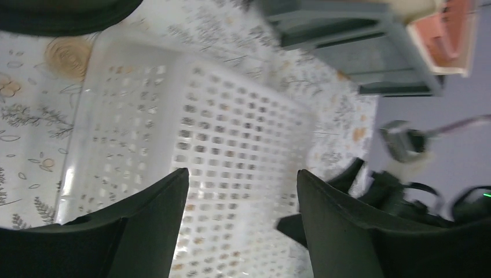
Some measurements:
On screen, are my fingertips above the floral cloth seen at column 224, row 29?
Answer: no
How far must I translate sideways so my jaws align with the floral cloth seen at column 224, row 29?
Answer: left 2.8 cm
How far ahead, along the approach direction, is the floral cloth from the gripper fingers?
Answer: 23.9 cm
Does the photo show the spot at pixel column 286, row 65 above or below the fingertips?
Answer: above
